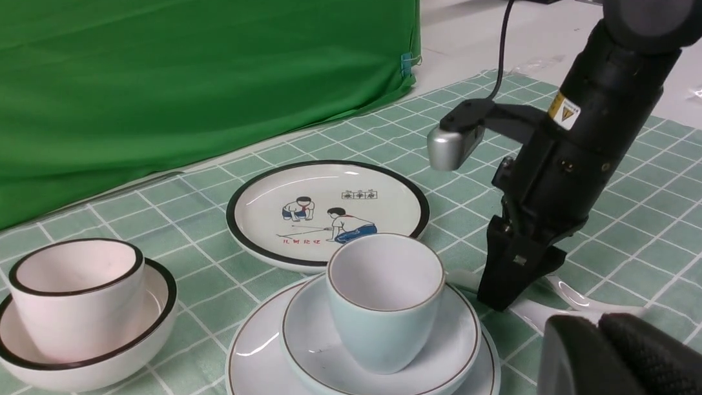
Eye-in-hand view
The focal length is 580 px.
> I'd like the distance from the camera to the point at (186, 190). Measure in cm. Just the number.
61.9
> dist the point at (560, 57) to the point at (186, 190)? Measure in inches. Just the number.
28.4
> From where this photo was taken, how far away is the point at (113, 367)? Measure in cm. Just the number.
35.4
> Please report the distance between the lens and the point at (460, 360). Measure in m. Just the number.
0.365
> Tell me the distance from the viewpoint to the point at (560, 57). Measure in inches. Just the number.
40.6
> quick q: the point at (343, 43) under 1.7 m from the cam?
Yes.
